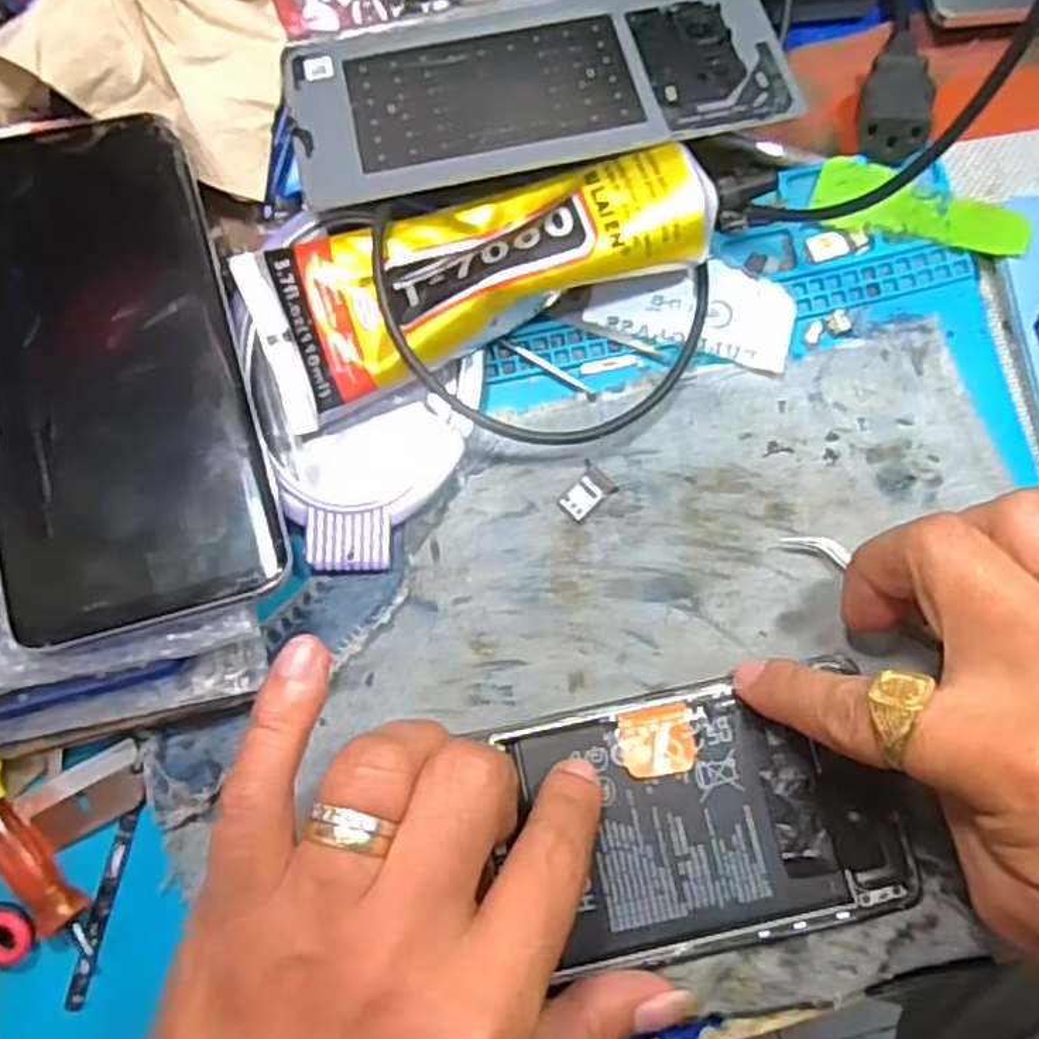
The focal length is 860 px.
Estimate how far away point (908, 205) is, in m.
0.287
